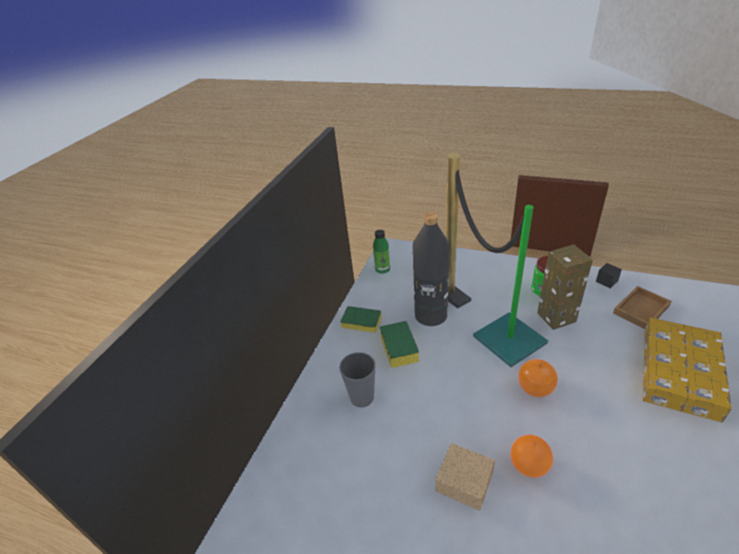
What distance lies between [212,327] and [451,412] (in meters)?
0.545

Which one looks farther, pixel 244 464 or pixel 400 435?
pixel 244 464

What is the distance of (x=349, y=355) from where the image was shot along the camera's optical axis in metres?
1.042

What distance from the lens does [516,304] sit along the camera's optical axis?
43.13 inches

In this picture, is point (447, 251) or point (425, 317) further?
point (425, 317)

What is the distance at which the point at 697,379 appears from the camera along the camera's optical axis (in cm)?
99.2

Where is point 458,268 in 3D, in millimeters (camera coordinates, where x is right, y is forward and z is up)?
(267, 1421, 26)

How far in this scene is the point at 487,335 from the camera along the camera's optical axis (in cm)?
118.0

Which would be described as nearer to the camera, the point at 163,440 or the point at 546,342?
the point at 163,440

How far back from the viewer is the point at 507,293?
4.323 ft

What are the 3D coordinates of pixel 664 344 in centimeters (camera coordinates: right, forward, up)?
(66.6, 106.9, -15.3)

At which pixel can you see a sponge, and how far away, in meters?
(399, 344), 1.146 meters

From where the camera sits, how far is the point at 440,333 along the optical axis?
3.998 feet

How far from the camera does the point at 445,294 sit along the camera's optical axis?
3.914 ft

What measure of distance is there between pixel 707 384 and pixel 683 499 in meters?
0.255

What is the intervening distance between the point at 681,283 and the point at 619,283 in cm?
15.8

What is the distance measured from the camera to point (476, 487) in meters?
0.855

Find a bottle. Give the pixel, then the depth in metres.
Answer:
(381, 252), 1.381 metres

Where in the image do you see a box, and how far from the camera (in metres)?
(465,475), 0.872 metres

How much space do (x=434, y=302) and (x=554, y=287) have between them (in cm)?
28.8
